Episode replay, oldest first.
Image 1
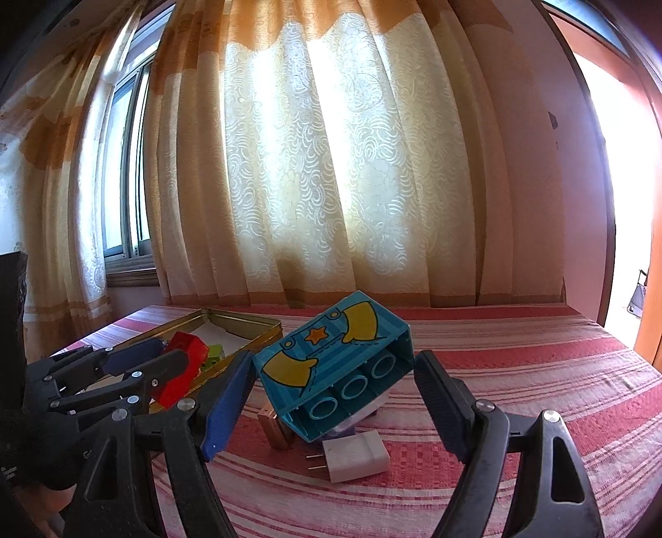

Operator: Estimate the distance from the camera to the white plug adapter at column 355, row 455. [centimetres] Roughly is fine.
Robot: The white plug adapter at column 355, row 455 has a depth from the camera of 16 cm.
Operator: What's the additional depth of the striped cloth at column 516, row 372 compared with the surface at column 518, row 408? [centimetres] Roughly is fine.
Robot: In this image, the striped cloth at column 516, row 372 is behind the surface at column 518, row 408 by roughly 6 cm.
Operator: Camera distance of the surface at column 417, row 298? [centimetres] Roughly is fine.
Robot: The surface at column 417, row 298 is at a depth of 51 cm.
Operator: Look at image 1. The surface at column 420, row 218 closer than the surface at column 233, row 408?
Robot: no
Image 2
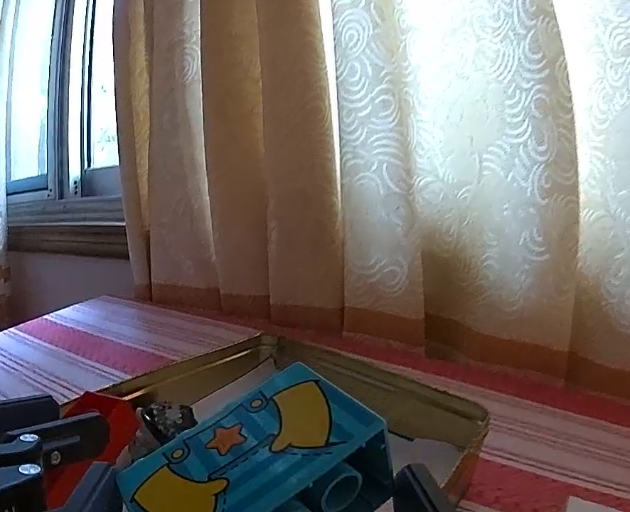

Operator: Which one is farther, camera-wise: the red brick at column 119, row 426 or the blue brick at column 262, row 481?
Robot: In terms of distance to the camera, between the red brick at column 119, row 426 and the blue brick at column 262, row 481 the larger belongs to the red brick.
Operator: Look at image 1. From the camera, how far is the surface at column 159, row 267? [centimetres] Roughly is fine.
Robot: The picture puts the surface at column 159, row 267 at a depth of 62 cm.
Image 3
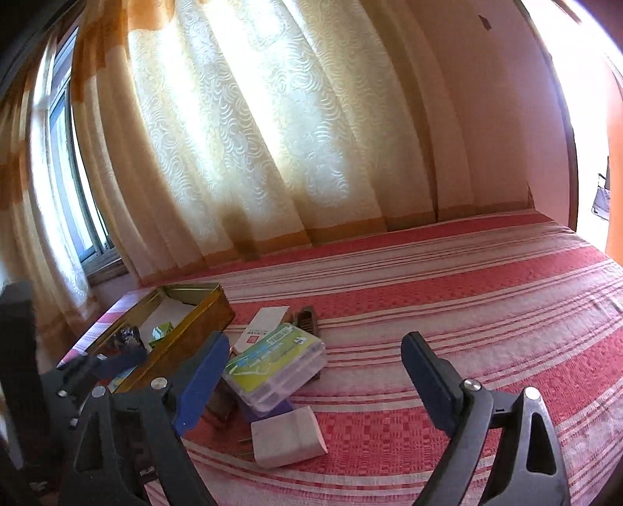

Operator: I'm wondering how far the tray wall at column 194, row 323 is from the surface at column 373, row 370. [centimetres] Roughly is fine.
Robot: The segment joining the surface at column 373, row 370 and the tray wall at column 194, row 323 has a length of 21 cm.
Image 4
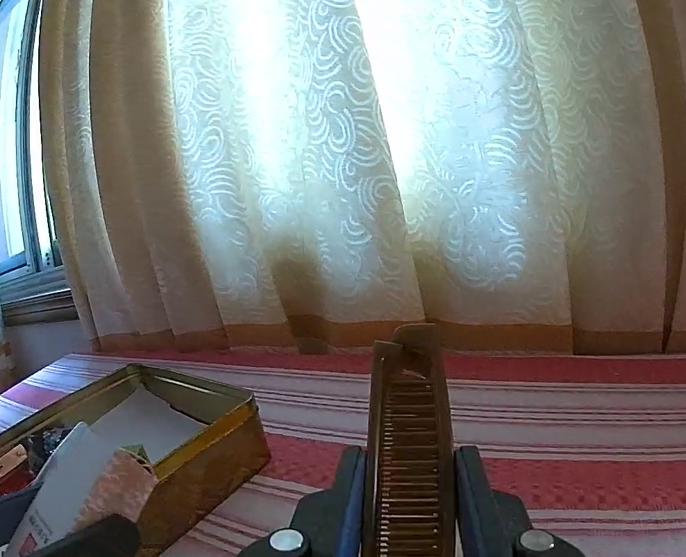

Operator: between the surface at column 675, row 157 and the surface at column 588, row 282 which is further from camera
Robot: Of the pair the surface at column 675, row 157 and the surface at column 588, row 282, the one farther out is the surface at column 588, row 282.
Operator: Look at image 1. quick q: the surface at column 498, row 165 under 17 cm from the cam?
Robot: no
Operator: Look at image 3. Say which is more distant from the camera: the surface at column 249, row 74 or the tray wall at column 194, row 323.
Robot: From the camera's viewpoint, the farther of the surface at column 249, row 74 and the tray wall at column 194, row 323 is the surface at column 249, row 74.
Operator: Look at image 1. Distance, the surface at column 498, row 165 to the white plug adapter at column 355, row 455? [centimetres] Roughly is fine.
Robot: A string stretched from the surface at column 498, row 165 to the white plug adapter at column 355, row 455 would measure 52 cm.
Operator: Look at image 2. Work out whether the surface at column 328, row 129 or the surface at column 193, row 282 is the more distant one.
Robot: Between the surface at column 328, row 129 and the surface at column 193, row 282, the object deeper in the scene is the surface at column 193, row 282.
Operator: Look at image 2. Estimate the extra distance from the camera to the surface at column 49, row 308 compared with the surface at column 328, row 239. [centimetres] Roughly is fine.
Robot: Depth-wise, the surface at column 49, row 308 exceeds the surface at column 328, row 239 by 31 cm.
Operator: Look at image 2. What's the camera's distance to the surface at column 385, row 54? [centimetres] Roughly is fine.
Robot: The camera is separated from the surface at column 385, row 54 by 40 cm.
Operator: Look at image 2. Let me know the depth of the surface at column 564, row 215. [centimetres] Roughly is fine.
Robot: The surface at column 564, row 215 appears at a camera distance of 36 cm.
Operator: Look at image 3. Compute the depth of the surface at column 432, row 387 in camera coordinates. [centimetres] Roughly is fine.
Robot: The depth of the surface at column 432, row 387 is 7 cm.
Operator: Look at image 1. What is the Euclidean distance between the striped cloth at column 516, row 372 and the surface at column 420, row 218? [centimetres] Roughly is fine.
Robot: The distance separating the striped cloth at column 516, row 372 and the surface at column 420, row 218 is roughly 33 cm.
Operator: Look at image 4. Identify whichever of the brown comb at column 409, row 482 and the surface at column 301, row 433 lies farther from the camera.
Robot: Of the brown comb at column 409, row 482 and the surface at column 301, row 433, the camera is farther from the surface at column 301, row 433.
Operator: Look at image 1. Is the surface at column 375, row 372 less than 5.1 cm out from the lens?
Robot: no
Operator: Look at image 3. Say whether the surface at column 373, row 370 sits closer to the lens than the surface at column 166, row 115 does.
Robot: yes
